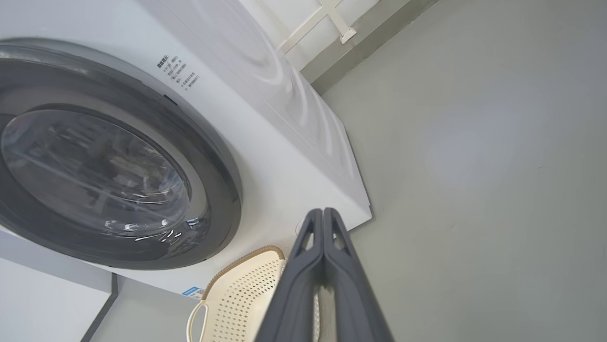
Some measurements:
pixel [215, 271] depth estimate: 64.8 centimetres
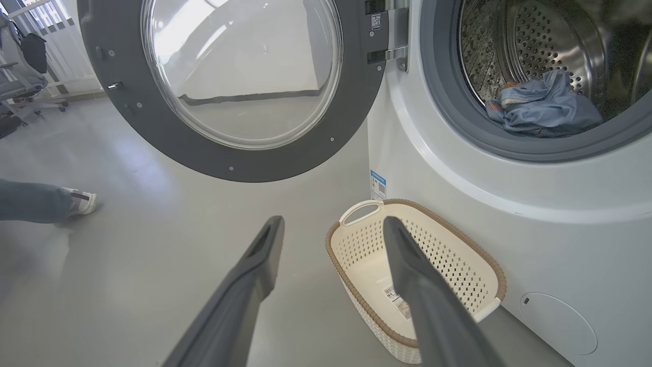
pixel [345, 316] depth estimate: 48.1 centimetres
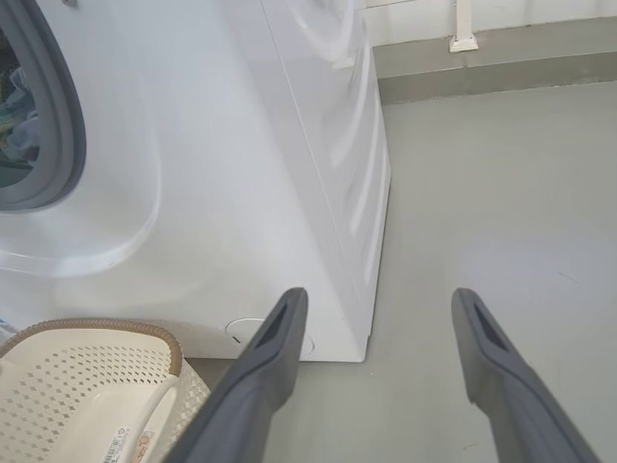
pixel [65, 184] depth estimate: 34.8 centimetres
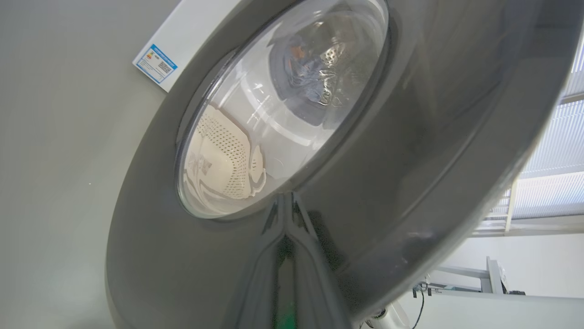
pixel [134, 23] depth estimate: 57.3 centimetres
